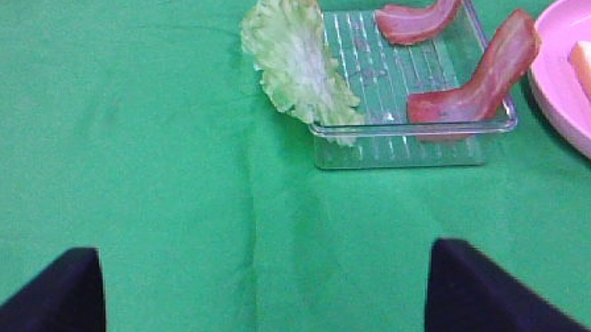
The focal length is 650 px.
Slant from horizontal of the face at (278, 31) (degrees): 37 degrees
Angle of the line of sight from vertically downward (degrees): 38 degrees
